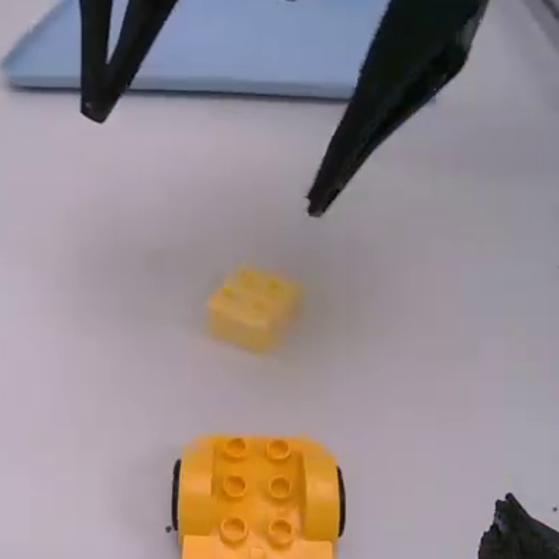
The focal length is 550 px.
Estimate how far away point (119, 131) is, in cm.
42.0
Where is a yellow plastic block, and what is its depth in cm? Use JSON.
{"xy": [254, 304], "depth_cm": 26.2}
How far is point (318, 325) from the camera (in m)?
0.281
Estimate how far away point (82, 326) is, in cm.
28.4
